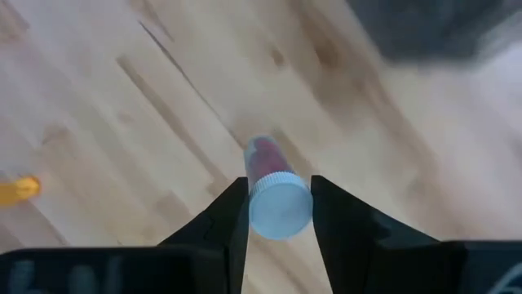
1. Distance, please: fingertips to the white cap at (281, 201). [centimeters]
1.3 centimeters
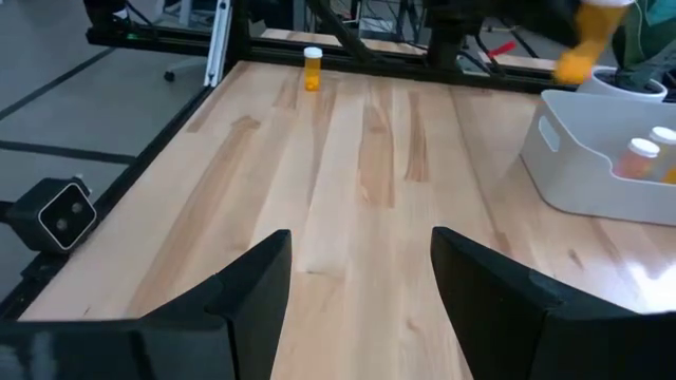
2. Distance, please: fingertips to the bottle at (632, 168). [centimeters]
41.5 centimeters
